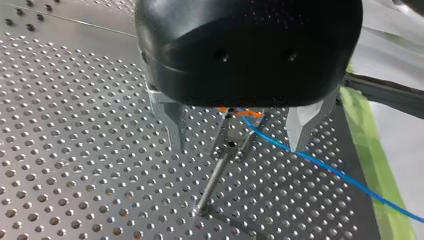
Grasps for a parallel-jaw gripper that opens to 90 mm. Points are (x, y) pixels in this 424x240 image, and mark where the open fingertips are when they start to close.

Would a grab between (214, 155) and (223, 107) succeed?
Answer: Yes

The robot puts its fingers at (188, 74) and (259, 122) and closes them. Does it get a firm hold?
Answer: No

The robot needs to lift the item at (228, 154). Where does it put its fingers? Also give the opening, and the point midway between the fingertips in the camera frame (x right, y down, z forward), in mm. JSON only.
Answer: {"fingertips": [[199, 120], [276, 146]], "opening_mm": 63, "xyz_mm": [18, 3, 234]}

